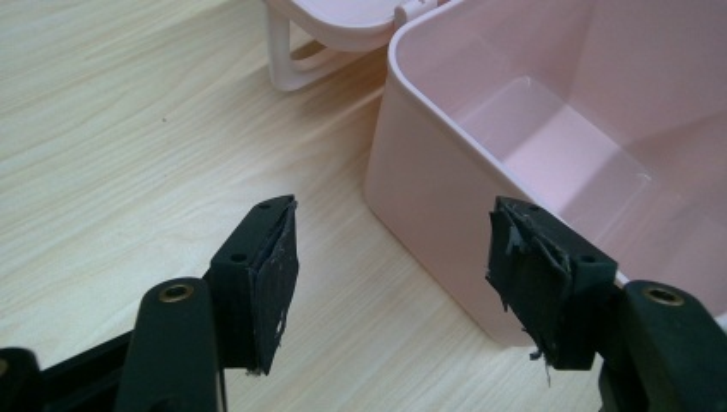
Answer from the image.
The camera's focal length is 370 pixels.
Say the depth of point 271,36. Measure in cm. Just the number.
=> 22.5
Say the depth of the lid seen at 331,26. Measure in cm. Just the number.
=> 16.9
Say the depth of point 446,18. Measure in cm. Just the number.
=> 17.7
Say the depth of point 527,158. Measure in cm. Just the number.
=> 29.6
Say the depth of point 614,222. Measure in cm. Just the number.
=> 28.0
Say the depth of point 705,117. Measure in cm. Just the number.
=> 25.4
